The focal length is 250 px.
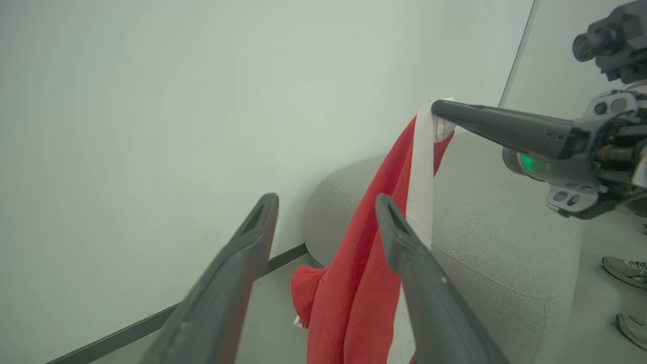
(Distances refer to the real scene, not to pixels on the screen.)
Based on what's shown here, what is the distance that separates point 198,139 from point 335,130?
36.4 centimetres

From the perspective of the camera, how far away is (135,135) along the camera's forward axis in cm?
39.5

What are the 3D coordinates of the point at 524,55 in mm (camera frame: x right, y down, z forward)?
(986, -686, 1157)

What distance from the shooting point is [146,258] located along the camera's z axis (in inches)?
19.56

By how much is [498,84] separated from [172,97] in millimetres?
1592

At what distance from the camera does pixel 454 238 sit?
45.3 cm

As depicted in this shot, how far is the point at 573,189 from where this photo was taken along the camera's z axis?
169mm

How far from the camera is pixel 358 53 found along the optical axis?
0.621 meters

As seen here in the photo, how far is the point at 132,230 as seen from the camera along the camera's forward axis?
45.4cm

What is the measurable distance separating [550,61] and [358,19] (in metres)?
1.123

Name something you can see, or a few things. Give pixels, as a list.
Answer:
- person [625,270]

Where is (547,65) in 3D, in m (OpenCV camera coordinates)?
(1.055, -0.611, 1.106)

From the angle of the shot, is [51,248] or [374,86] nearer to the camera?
[51,248]

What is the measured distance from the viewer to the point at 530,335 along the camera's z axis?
1.173ft

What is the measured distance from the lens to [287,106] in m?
0.562

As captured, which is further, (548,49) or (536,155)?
(548,49)

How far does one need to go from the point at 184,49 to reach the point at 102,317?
0.551m

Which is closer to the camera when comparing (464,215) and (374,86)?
(464,215)
